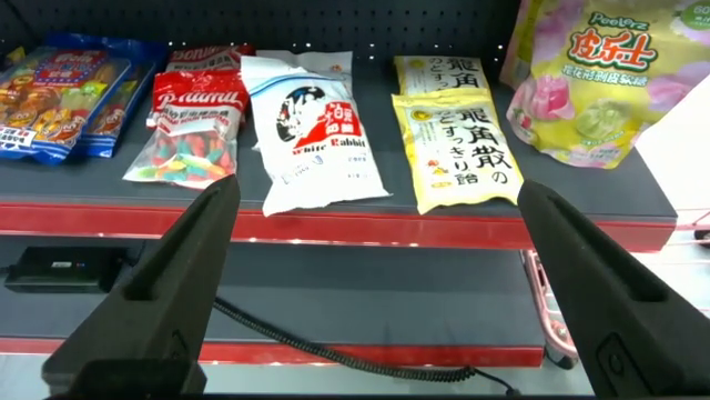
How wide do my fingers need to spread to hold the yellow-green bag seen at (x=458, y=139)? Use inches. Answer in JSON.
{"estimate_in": 4.1}
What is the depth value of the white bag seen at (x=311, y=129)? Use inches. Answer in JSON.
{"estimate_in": 13.7}
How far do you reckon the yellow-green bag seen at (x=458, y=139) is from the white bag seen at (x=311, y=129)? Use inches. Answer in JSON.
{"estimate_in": 5.8}
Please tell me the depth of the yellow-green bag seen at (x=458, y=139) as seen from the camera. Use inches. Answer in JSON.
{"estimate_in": 14.5}
